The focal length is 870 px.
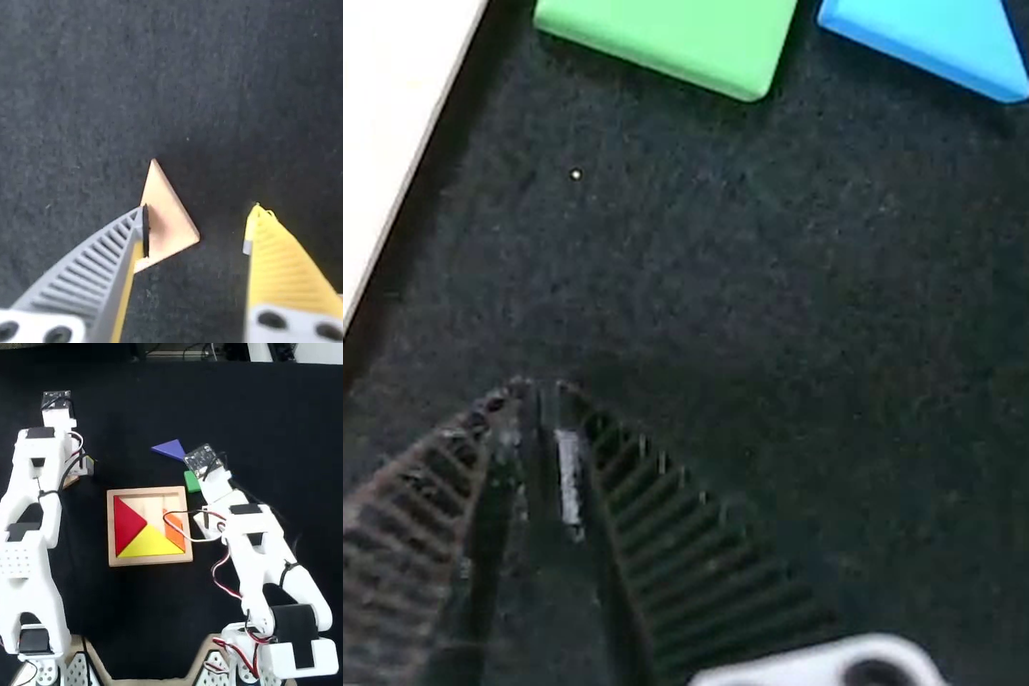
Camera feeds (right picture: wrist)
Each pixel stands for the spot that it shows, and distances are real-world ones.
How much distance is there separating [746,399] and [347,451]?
2.46 inches

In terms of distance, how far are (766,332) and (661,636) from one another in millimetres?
65

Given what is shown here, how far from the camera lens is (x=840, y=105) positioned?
0.458 feet

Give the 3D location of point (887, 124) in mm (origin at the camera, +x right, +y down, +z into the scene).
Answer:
(32, -35, 142)

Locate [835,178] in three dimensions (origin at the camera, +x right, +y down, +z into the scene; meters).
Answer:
(0.024, -0.026, 0.141)

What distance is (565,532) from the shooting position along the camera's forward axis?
0.137 meters

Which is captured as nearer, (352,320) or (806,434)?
(352,320)

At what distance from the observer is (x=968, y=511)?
15.6cm

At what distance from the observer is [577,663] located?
143 mm

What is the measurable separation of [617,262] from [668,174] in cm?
1.6

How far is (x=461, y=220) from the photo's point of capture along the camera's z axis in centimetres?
12.8

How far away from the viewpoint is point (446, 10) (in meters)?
0.119

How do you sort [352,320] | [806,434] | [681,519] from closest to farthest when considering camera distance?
[681,519]
[352,320]
[806,434]

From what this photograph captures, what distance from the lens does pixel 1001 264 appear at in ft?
0.494

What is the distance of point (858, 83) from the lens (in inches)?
5.51

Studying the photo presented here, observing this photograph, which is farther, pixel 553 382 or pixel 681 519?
pixel 553 382

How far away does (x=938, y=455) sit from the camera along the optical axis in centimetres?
15.3

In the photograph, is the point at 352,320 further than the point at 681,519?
Yes

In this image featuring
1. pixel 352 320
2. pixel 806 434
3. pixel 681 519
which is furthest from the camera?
pixel 806 434

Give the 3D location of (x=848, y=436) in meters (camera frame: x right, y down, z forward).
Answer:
(0.027, 0.015, 0.148)

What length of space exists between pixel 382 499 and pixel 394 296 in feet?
0.121

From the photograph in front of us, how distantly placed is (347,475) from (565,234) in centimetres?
4.9

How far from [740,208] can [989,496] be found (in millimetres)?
66
